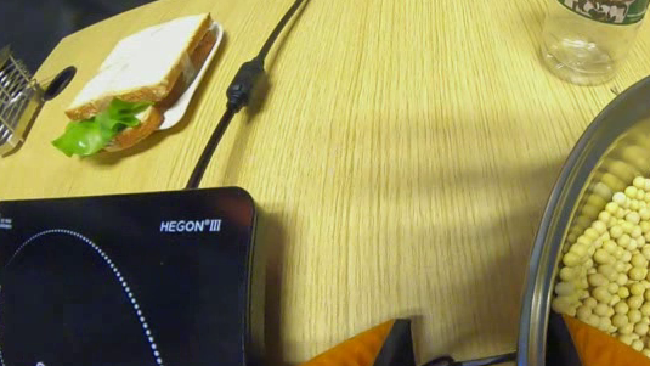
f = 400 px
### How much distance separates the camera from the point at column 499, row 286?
around 15.7 centimetres

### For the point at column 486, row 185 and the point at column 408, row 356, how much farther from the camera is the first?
around 6.0 centimetres

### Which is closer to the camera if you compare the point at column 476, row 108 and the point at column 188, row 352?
the point at column 188, row 352

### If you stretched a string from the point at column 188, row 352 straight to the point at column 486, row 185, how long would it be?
around 16.7 centimetres

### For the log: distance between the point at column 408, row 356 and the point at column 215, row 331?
around 7.2 centimetres

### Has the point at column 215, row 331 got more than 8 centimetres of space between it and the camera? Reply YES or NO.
YES

